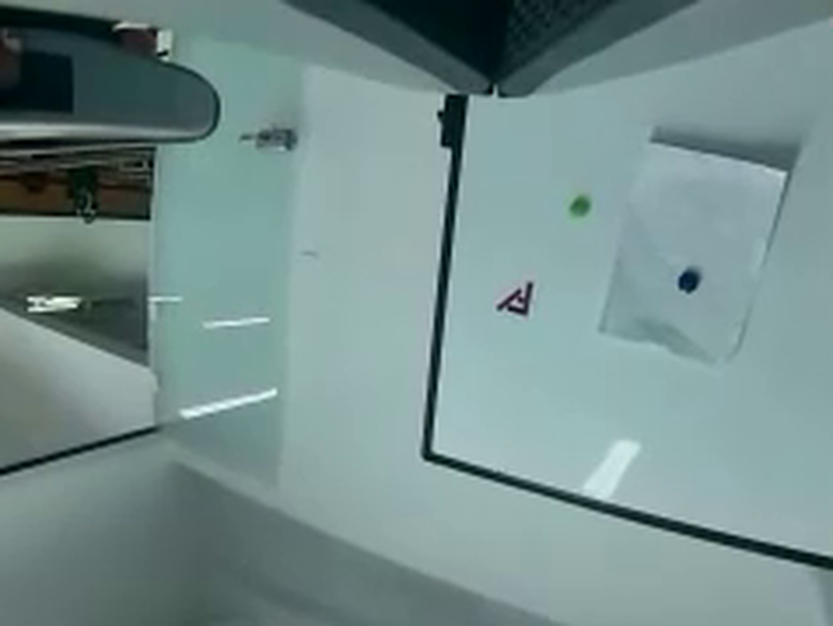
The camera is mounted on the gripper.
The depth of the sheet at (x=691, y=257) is 29.3 in.
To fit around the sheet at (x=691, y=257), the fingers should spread 8.5 in.
